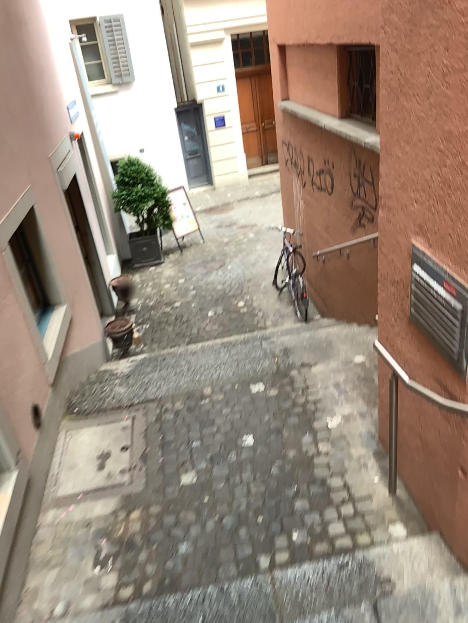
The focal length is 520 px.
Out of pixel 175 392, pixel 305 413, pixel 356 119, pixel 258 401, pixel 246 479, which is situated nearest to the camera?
pixel 246 479

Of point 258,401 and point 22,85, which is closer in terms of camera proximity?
point 258,401

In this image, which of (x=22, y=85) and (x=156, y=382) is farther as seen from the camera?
(x=22, y=85)

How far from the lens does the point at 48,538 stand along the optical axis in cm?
295

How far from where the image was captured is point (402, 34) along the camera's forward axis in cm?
201

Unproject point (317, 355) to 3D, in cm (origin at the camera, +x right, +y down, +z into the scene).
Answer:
(71, 43, 439)

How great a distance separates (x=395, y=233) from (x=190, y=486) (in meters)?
1.92

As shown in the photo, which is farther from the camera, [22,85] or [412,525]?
[22,85]

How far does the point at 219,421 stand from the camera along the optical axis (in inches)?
148

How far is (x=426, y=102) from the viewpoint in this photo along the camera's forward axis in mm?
1881

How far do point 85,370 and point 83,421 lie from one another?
33.9 inches

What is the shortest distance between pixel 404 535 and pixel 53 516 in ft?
6.51

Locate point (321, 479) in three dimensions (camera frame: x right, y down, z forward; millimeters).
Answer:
(524, 1031, 3078)

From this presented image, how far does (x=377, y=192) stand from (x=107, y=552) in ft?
7.73

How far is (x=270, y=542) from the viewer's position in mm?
2711

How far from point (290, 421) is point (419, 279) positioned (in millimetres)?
1768

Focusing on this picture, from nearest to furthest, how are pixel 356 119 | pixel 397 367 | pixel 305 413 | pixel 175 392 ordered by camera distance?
pixel 397 367 → pixel 305 413 → pixel 175 392 → pixel 356 119

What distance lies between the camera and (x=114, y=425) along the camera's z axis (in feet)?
12.7

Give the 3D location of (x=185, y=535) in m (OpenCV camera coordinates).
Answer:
(-0.26, 1.25, 2.83)

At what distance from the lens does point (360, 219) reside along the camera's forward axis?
15.9 feet

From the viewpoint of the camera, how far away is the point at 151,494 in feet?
10.4

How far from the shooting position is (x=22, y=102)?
4.50 meters

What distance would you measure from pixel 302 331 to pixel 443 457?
106 inches
